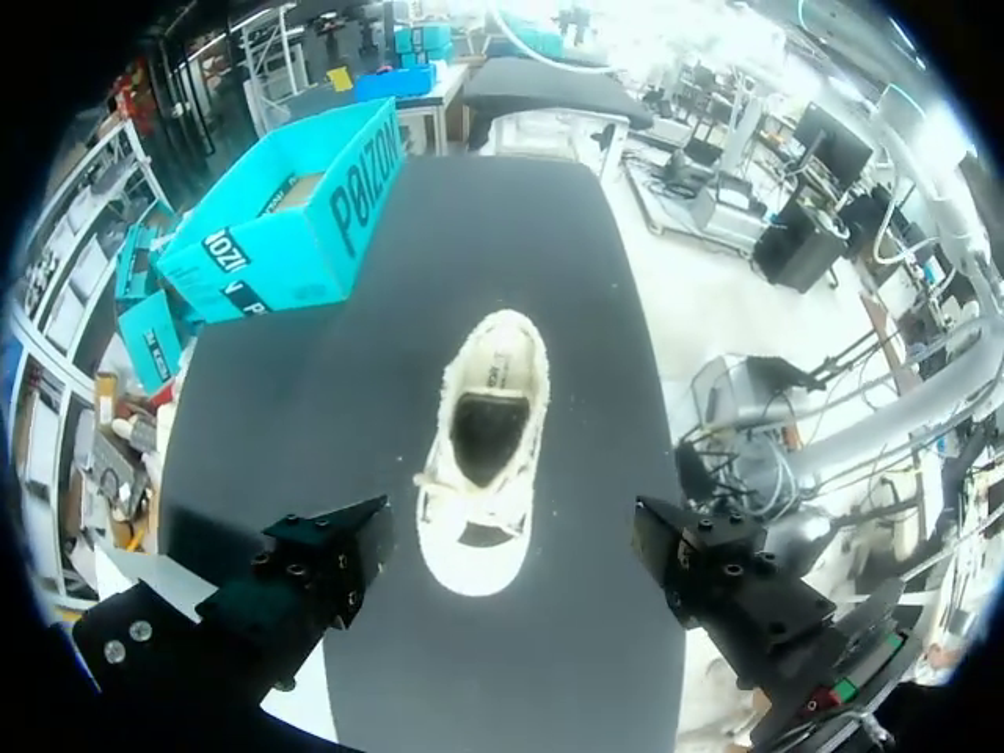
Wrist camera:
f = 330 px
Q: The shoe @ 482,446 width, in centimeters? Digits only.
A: 7.6
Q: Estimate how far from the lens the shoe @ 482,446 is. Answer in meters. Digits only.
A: 0.243
